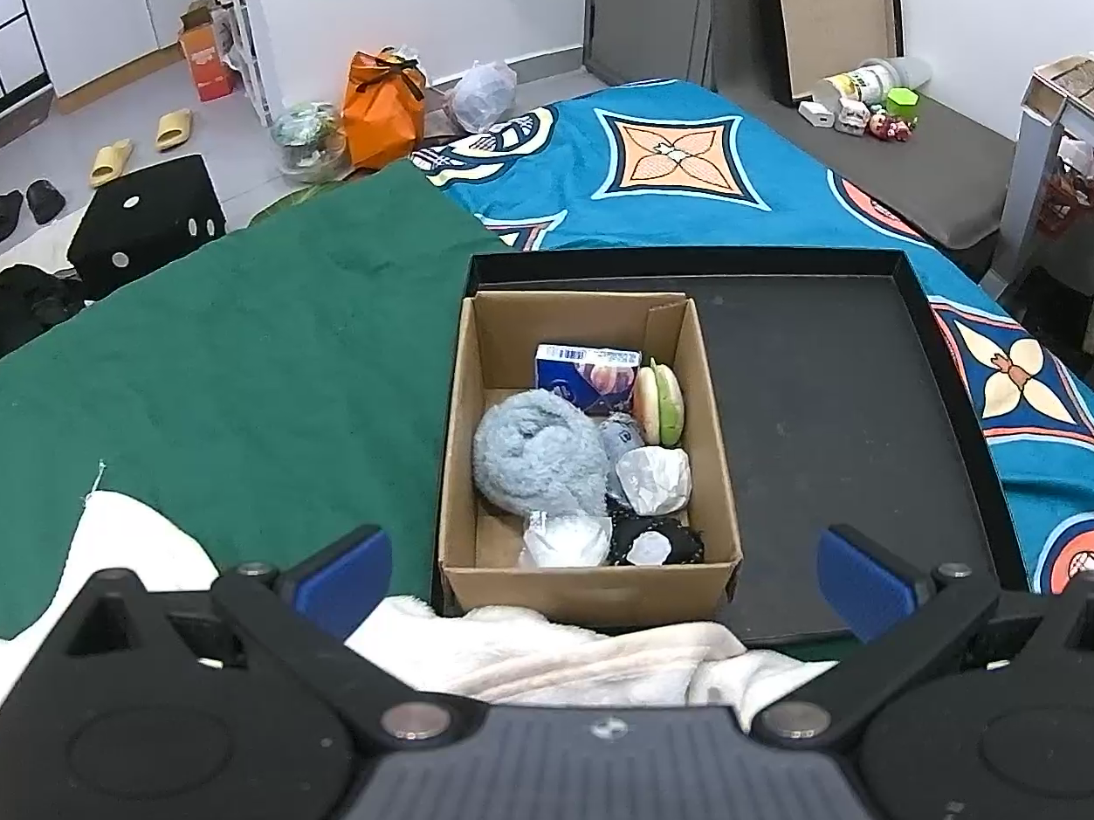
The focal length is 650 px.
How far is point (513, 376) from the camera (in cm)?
48.4
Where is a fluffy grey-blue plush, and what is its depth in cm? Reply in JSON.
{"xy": [540, 457], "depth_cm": 38.4}
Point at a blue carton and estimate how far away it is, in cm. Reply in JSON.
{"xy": [588, 378], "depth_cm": 45.3}
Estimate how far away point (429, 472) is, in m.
0.462
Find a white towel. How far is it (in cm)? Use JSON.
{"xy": [491, 654], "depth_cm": 30.3}
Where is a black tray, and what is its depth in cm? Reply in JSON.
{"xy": [845, 410], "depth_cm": 50.3}
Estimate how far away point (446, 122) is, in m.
1.518
